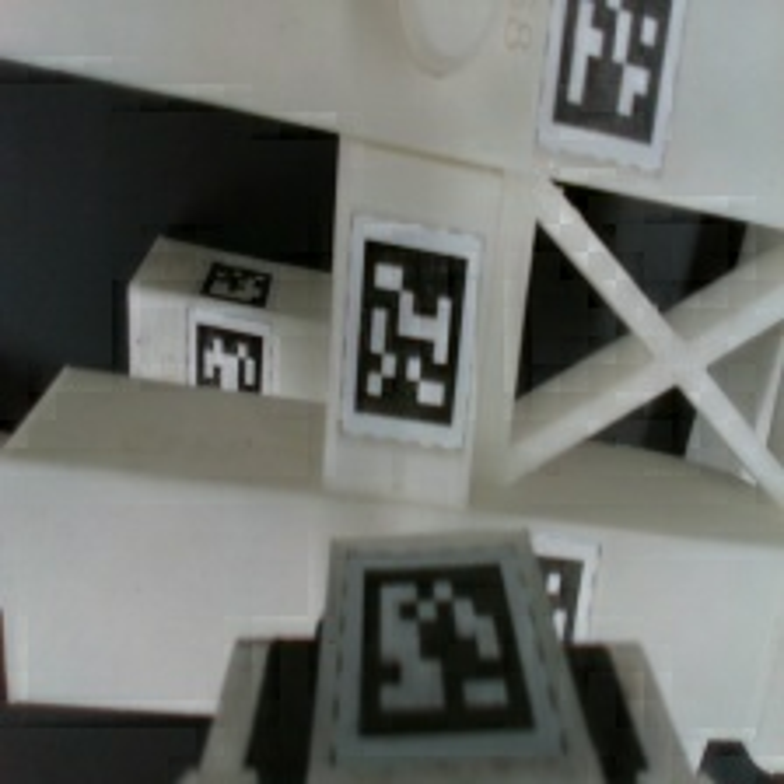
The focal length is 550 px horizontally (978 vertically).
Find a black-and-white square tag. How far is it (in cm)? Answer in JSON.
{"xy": [607, 85], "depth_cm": 10.1}
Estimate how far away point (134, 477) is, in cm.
10.5
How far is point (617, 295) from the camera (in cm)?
11.9
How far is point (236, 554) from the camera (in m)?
0.110
